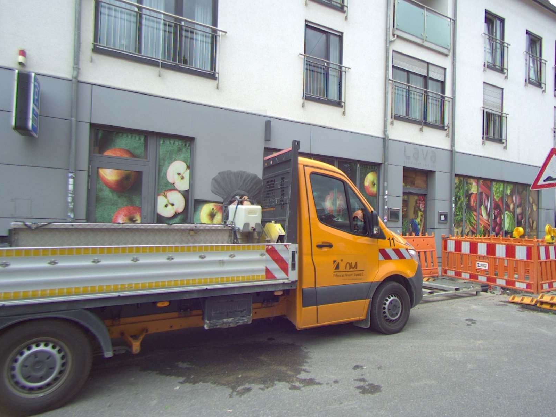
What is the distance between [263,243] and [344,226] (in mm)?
1115

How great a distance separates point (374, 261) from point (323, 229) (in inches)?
35.6

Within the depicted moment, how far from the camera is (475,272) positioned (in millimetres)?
7621

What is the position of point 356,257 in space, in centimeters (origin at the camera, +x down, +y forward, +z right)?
(60, 437, 101)

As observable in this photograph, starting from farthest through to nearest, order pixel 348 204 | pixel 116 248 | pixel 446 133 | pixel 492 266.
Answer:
pixel 446 133
pixel 492 266
pixel 348 204
pixel 116 248

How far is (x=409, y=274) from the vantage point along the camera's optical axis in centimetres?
479

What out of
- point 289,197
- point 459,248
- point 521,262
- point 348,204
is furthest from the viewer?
point 521,262

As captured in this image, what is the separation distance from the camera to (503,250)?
7.06 meters

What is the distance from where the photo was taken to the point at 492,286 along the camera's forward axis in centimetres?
837

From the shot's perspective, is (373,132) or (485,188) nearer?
(373,132)

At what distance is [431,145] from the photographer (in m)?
11.8

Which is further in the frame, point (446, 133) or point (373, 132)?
point (446, 133)

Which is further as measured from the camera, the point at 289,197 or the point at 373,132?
the point at 373,132

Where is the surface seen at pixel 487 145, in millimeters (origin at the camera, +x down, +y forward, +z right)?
(-2397, 13419, 8303)

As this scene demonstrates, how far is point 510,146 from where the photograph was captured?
1415 cm

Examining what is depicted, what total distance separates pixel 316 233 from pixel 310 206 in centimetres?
31

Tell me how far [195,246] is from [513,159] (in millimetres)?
15440

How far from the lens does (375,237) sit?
4552mm

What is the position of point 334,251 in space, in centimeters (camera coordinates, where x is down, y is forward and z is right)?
(51, 416, 70)

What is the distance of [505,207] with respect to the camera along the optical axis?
14.1 meters

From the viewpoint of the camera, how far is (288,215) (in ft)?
12.9

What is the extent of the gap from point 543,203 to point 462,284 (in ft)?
37.7

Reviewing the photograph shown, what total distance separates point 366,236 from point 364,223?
0.16 m
